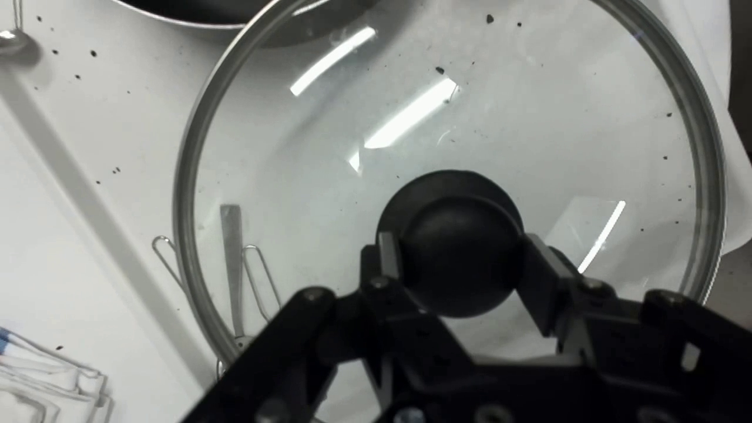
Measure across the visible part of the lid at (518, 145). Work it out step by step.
Real size ~ 25.2 cm
Edges: (174, 191), (714, 120)
Size in the image = sqrt((714 - 174)**2 + (191 - 120)**2) = 545 px
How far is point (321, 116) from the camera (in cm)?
33.5
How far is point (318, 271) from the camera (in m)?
0.361
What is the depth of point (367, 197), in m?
0.347
